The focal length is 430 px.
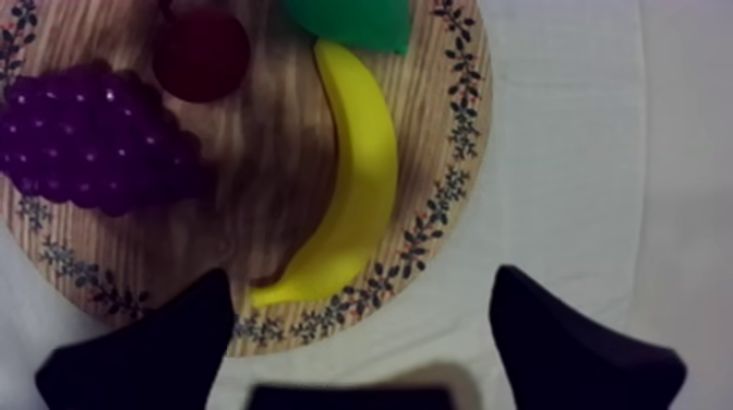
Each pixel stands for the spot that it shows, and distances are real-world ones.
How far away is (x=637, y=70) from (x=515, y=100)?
0.548 feet

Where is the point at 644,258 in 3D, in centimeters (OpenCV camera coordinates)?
(28.4, 5.6, 38.8)

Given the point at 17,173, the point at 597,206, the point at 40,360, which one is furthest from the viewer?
the point at 597,206

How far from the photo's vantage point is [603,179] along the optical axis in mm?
337

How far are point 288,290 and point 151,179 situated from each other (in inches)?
3.66

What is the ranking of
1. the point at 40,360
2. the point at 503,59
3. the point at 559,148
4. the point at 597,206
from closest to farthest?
the point at 40,360, the point at 503,59, the point at 559,148, the point at 597,206

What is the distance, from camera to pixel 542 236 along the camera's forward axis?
318 mm

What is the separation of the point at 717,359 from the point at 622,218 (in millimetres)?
193

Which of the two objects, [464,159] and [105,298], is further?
[464,159]

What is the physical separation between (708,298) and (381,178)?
366 mm

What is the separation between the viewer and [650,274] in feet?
1.267

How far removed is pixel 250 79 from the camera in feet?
0.696

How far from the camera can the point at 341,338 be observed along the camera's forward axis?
0.266 m

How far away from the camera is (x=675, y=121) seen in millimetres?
337

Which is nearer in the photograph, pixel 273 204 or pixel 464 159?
pixel 273 204

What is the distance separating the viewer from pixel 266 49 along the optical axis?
212 mm

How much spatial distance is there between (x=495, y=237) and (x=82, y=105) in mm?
269

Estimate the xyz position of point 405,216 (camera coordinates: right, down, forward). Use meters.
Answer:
(0.016, 0.006, 0.253)

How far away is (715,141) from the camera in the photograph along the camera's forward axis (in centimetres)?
30.5

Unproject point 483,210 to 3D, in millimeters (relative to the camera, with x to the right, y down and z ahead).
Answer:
(73, 3, 289)

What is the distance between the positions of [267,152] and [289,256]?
0.060m

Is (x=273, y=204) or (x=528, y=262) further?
(x=528, y=262)

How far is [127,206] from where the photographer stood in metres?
0.165
